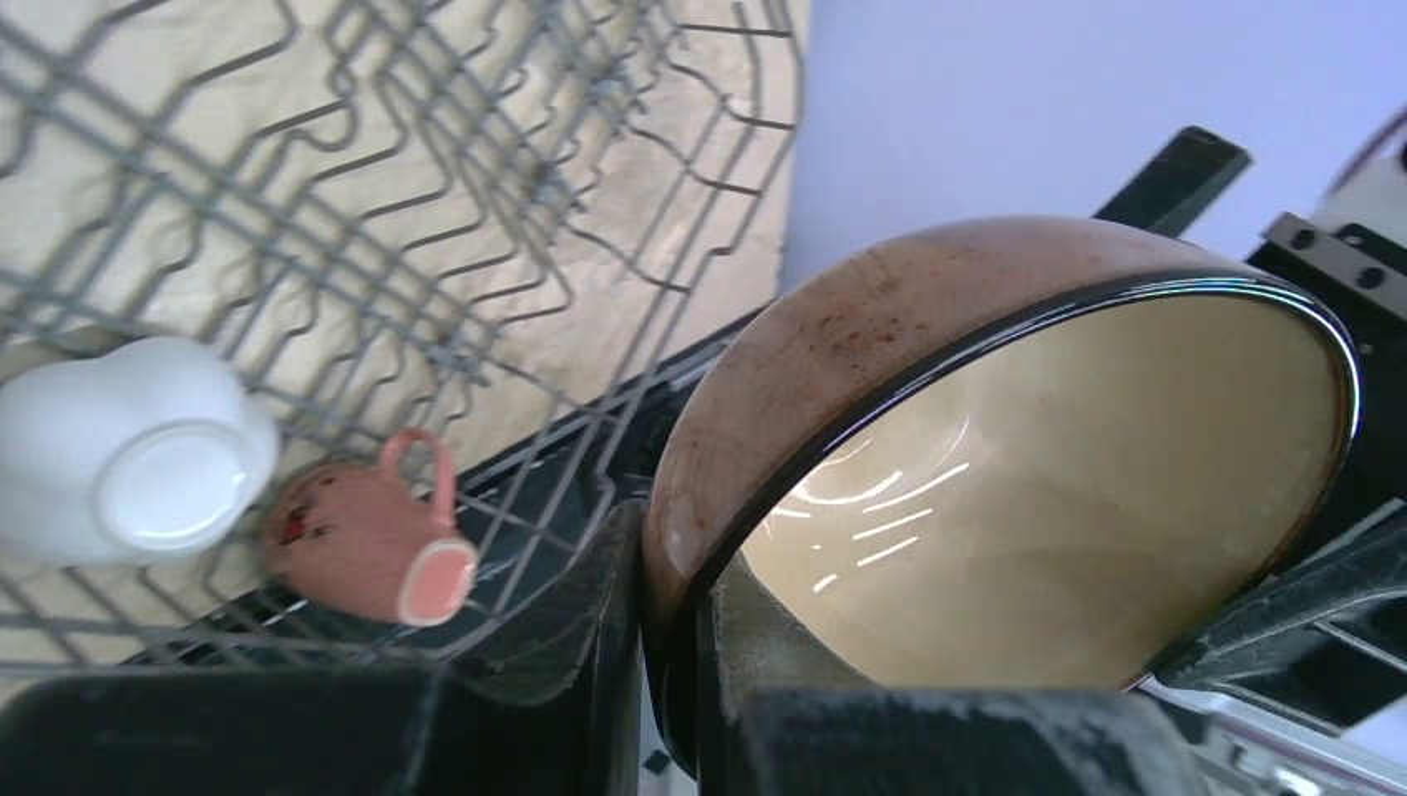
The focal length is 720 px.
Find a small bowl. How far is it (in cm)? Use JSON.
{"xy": [138, 440], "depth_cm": 25.5}
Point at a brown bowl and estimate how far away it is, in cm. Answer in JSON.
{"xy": [1009, 440], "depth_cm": 16.5}
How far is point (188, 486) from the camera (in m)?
0.272
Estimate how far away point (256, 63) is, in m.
0.290
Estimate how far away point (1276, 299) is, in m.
0.104
